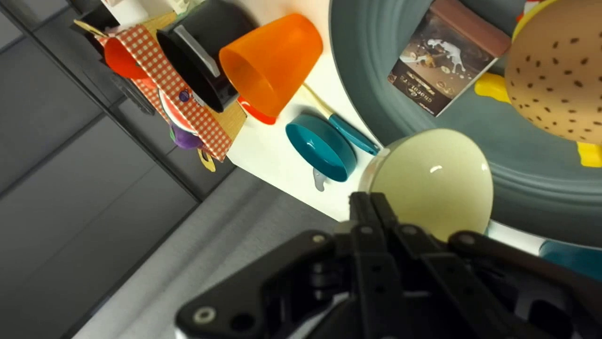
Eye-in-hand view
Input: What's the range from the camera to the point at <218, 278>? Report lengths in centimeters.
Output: Its depth is about 148.3 centimeters.
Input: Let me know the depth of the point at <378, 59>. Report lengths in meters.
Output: It's roughly 0.286 meters from the lens.
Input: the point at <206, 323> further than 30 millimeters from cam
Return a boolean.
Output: True
